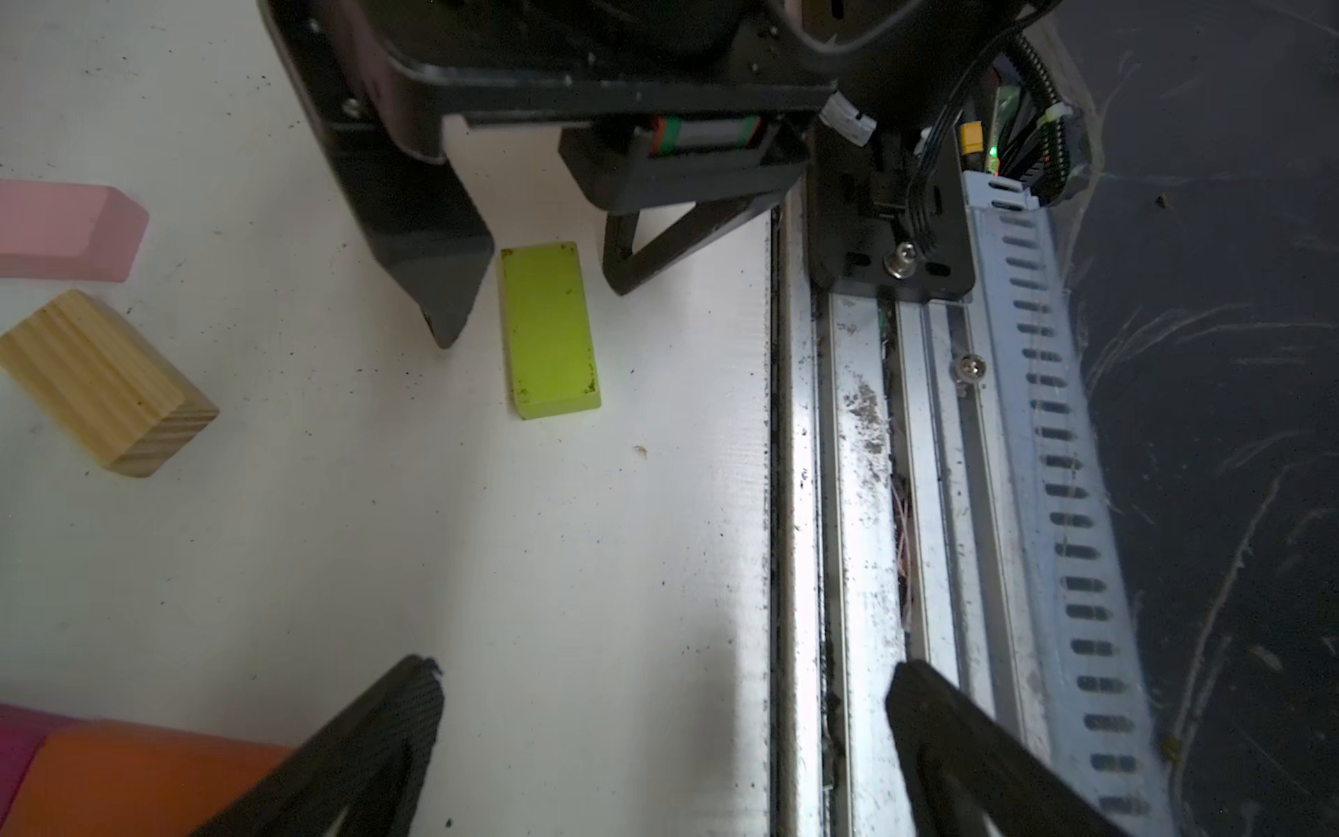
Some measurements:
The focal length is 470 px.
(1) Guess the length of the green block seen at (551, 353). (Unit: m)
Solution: 0.061 m
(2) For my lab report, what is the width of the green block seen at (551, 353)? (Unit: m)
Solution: 0.029 m
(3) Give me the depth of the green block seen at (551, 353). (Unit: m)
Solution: 0.165 m
